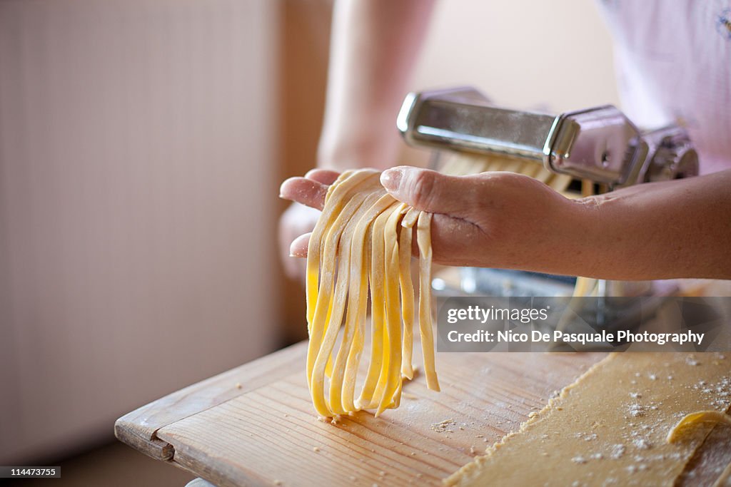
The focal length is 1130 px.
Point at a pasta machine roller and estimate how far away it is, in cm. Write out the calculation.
Location: (554, 151)
Edges: (407, 142), (697, 173)
Apparent span = sqrt((697 - 407)**2 + (173 - 142)**2) = 292 px
Physical span ~ 19.0 cm
Distance = focal length * physical span / apparent span = 1130 * 19.0 / 292 = 73.5 cm
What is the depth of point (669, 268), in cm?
66.2
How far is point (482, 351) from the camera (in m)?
0.763
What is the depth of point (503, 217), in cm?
61.8
